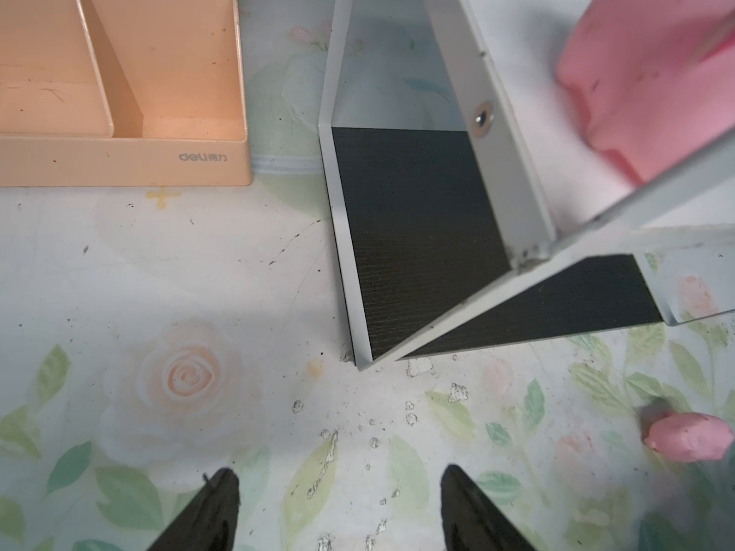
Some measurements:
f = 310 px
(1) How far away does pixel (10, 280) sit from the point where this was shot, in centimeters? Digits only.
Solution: 17.6
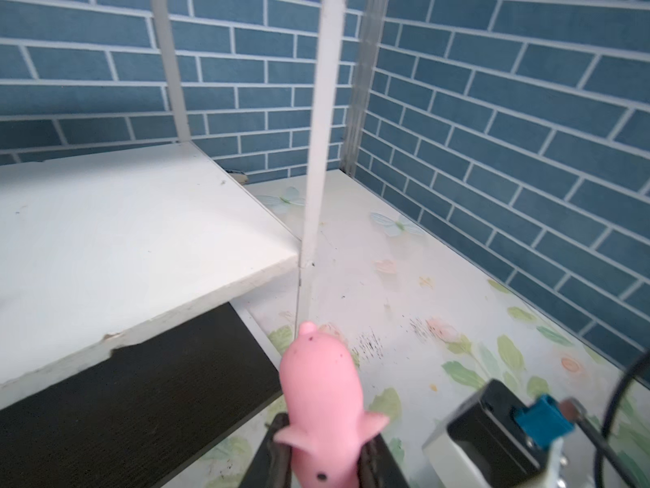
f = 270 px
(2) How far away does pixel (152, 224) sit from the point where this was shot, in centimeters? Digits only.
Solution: 16.8
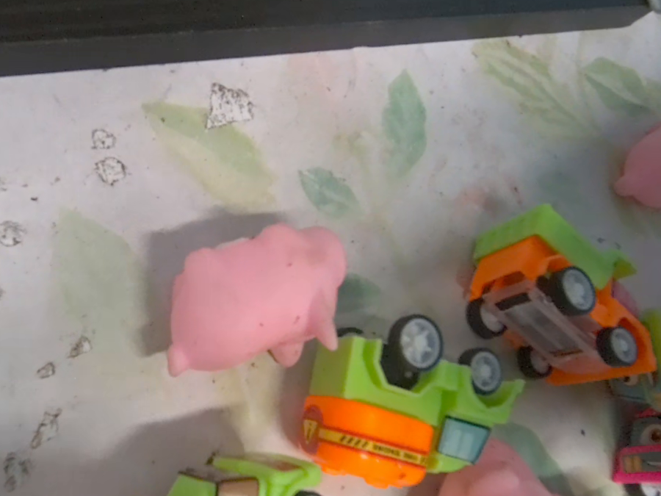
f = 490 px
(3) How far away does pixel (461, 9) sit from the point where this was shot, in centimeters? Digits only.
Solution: 19.5
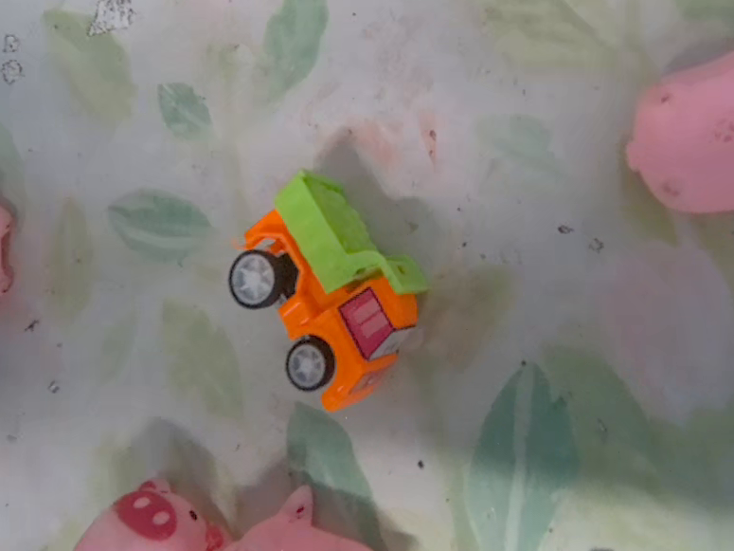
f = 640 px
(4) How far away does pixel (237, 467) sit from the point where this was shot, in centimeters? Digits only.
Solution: 19.4
